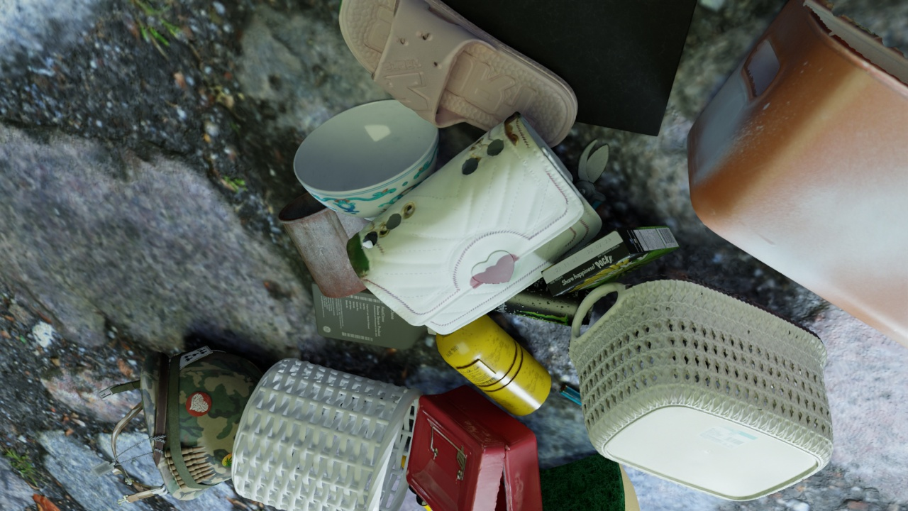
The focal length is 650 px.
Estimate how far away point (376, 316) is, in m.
0.77
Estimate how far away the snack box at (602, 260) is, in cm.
61.8
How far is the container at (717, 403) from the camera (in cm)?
64.0
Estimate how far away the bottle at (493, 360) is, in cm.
74.1
